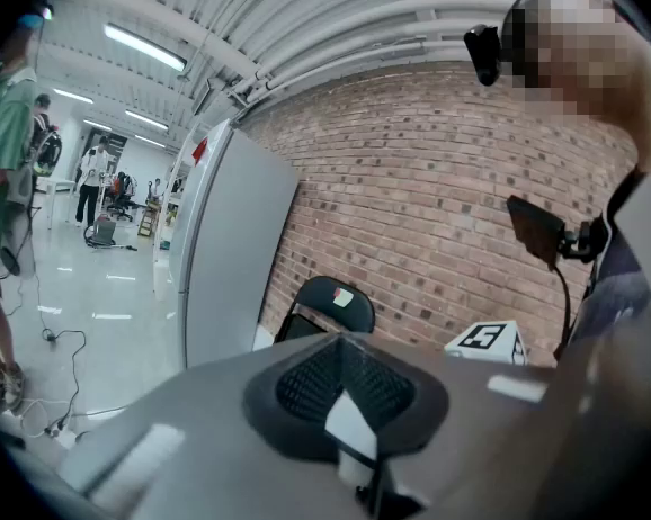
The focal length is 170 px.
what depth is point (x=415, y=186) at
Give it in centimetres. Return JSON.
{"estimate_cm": 68.0}

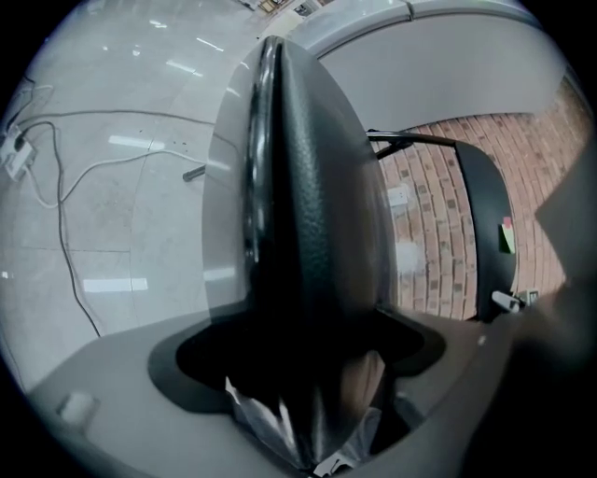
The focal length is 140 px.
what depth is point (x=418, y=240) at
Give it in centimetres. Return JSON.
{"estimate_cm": 52.7}

